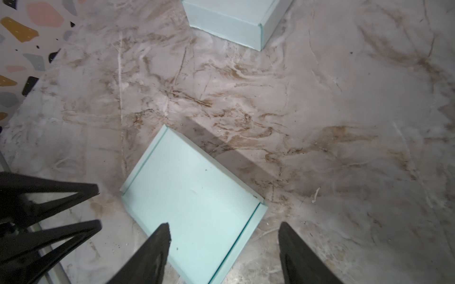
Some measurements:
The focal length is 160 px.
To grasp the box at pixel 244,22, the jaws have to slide right.
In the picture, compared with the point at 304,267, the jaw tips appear higher.
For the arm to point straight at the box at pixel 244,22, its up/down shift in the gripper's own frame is 12.5 cm up.
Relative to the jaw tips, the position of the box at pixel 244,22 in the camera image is higher.
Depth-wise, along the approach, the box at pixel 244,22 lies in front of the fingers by 20.3 cm.
